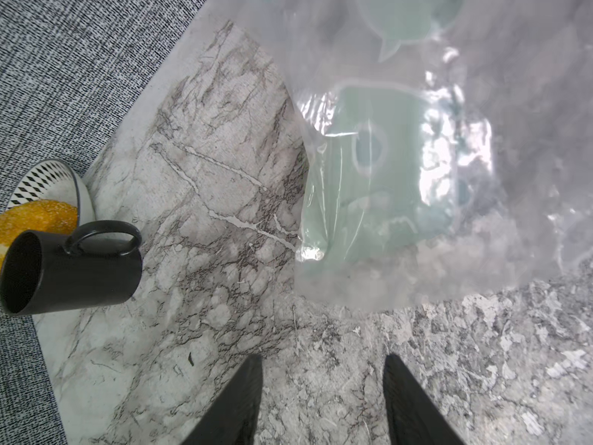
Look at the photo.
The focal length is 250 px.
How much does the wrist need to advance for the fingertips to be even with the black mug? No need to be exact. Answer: 16 centimeters
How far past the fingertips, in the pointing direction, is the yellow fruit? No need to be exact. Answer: 22 centimeters
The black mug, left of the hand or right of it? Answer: Left
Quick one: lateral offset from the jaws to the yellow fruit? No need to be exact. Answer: 34 centimeters to the left
